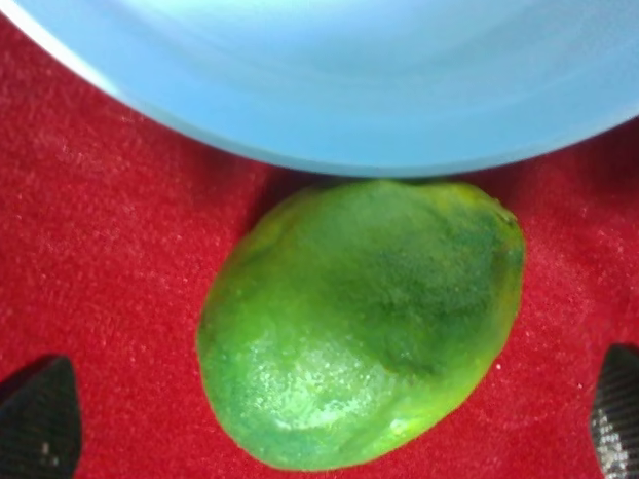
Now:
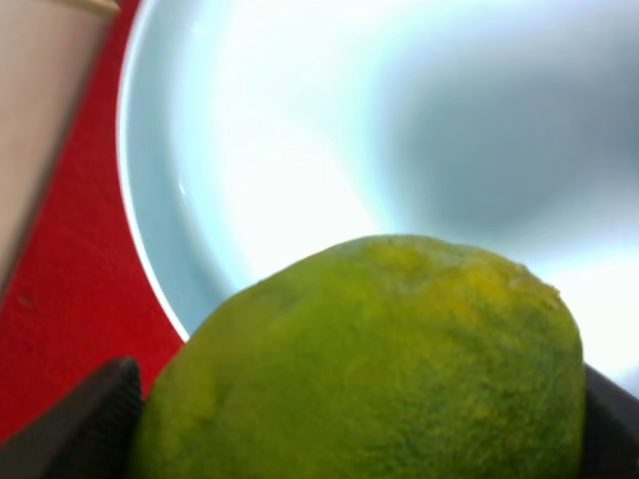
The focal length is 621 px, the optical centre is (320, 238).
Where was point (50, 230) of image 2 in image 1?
out of view
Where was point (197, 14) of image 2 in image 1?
out of view
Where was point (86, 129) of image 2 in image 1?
out of view
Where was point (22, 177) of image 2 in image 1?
out of view
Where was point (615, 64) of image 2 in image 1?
out of view
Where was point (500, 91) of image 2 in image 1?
out of view
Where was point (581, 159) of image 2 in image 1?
out of view
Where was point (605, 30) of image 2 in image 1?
out of view
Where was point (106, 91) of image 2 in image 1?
out of view
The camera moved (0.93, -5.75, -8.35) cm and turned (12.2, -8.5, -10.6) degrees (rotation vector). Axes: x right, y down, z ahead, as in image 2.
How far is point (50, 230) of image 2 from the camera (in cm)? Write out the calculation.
Match in image 1: out of view, so can't triangulate
Depth ≈ 26.1 cm
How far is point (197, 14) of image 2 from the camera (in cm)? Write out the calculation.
Match in image 1: out of view, so can't triangulate
Depth ≈ 21.9 cm
